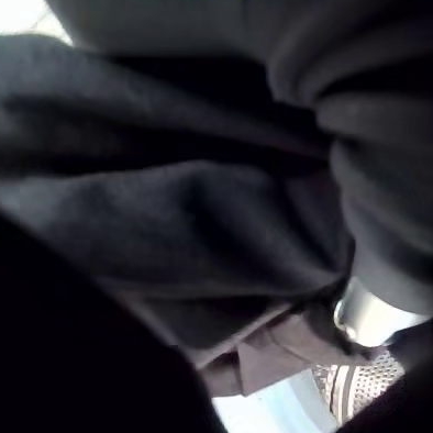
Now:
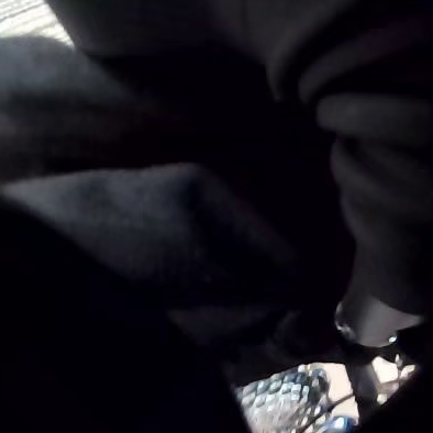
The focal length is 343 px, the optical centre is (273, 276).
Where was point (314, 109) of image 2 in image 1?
on the gripper
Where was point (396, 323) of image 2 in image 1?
on the gripper
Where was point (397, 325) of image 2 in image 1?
on the gripper
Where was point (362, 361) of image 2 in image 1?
on the gripper
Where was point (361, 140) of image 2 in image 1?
on the gripper
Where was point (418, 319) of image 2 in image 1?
on the gripper
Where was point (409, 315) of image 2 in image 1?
on the gripper
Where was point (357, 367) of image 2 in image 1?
on the gripper
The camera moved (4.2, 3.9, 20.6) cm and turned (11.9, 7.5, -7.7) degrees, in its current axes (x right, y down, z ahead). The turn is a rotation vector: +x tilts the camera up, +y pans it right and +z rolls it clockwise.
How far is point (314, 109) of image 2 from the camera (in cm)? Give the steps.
Match in image 1: it moves with the camera, so can't triangulate
Estimated depth ≈ 6.6 cm
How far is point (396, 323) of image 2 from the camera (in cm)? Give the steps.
Match in image 1: it moves with the camera, so can't triangulate
Estimated depth ≈ 8.4 cm
